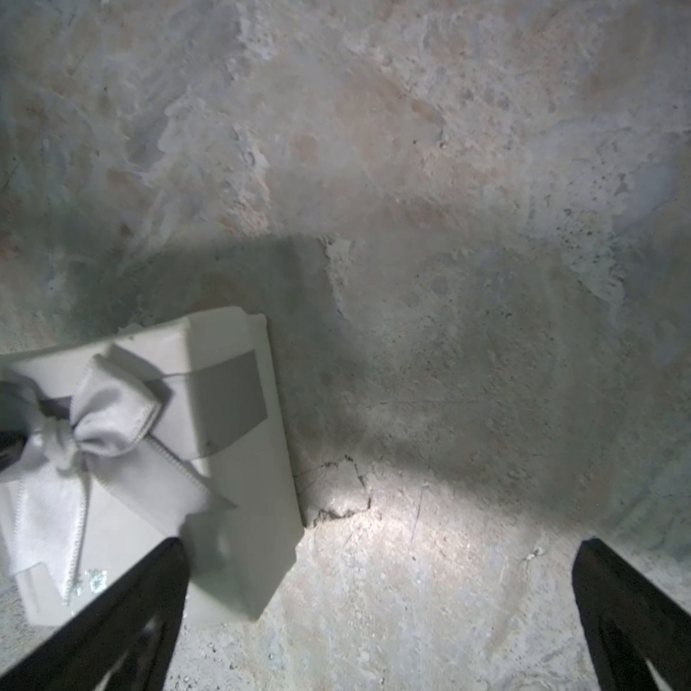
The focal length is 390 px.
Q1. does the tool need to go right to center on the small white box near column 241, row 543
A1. No

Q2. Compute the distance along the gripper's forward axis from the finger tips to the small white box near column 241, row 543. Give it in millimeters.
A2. 6 millimeters

